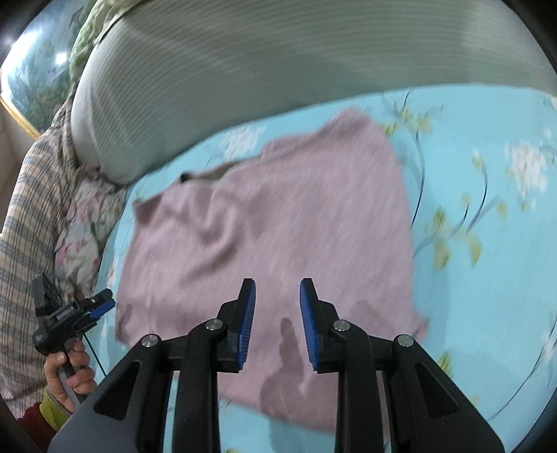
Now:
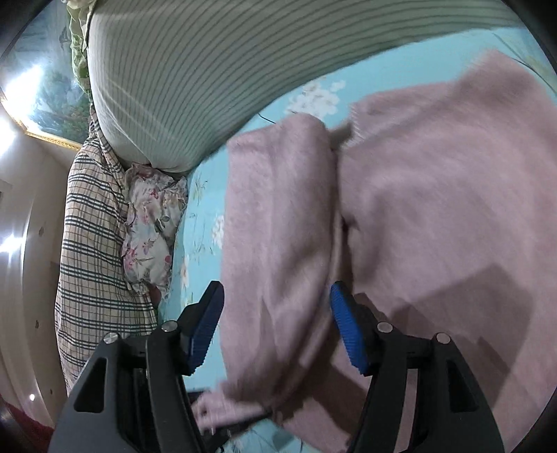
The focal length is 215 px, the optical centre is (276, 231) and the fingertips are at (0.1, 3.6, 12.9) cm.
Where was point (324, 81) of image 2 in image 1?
[253, 126]
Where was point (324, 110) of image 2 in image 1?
[247, 145]
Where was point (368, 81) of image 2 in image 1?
[280, 128]
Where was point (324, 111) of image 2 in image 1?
[247, 146]
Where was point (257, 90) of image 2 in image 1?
[206, 123]
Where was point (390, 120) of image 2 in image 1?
[279, 152]
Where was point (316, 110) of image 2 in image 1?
[242, 145]
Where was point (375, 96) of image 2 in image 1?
[279, 137]
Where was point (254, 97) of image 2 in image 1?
[202, 128]
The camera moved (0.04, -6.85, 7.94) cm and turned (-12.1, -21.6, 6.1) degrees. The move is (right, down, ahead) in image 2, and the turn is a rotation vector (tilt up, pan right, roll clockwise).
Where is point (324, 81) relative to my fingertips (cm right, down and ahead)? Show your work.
In image 1: (253, 126)
Lens distortion: too large to triangulate
Estimated depth ≈ 18.1 cm
Right of the camera ≈ 5.1 cm
Down from the camera ≈ -15.6 cm
From the fingertips = (right, down, depth) - fingertips = (5.1, -15.6, 18.1) - (0.1, 3.6, 12.9) = (5.0, -19.2, 5.2) cm
Between the fingers? no
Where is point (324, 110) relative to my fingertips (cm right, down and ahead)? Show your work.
In image 1: (247, 145)
Lens distortion: too large to triangulate
Estimated depth ≈ 18.4 cm
Right of the camera ≈ 4.8 cm
Down from the camera ≈ -11.9 cm
From the fingertips = (right, down, depth) - fingertips = (4.8, -11.9, 18.4) - (0.1, 3.6, 12.9) = (4.7, -15.5, 5.5) cm
Between the fingers? no
